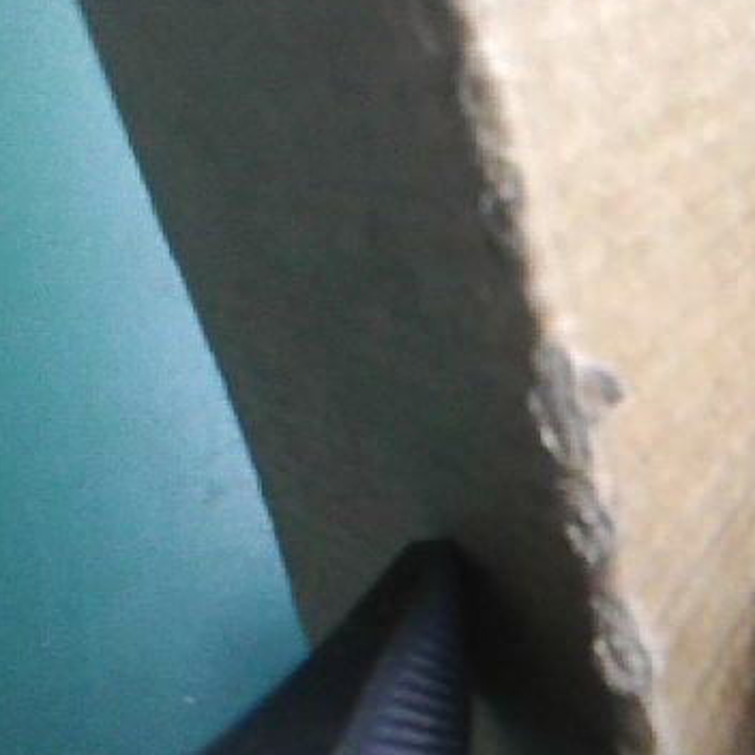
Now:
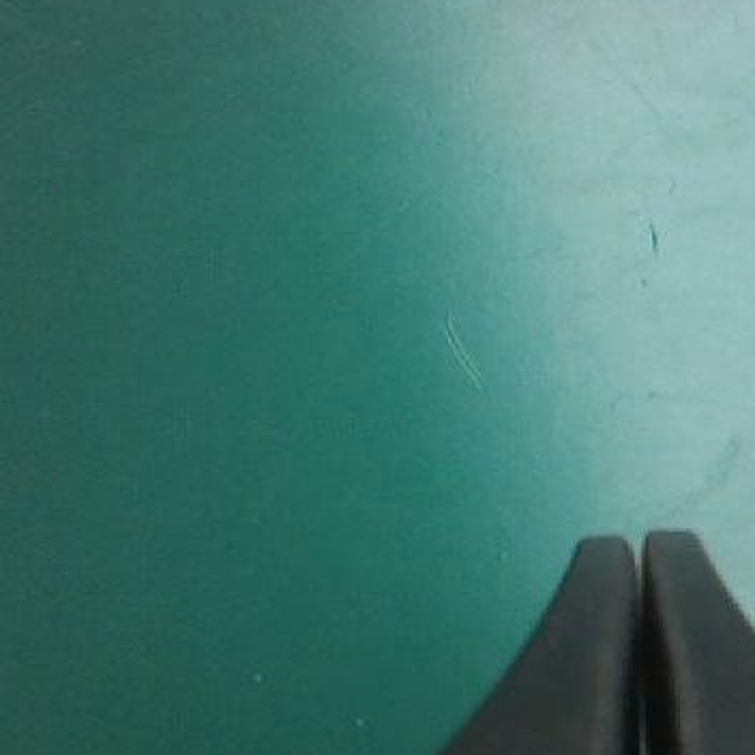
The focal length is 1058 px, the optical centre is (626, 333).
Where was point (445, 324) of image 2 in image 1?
out of view
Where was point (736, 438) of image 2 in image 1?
out of view
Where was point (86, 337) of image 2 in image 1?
out of view
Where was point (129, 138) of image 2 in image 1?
out of view
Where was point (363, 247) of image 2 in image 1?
out of view
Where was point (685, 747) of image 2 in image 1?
on the gripper
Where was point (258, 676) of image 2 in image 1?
out of view
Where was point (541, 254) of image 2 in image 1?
out of view
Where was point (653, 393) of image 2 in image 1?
out of view
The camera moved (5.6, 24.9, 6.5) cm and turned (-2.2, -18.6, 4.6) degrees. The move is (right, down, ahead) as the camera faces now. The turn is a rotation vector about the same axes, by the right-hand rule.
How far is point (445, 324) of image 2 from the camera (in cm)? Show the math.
Match in image 1: out of view, so can't triangulate
Estimated depth ≈ 24.9 cm
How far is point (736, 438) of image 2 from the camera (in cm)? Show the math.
Match in image 1: out of view, so can't triangulate
Estimated depth ≈ 23.6 cm
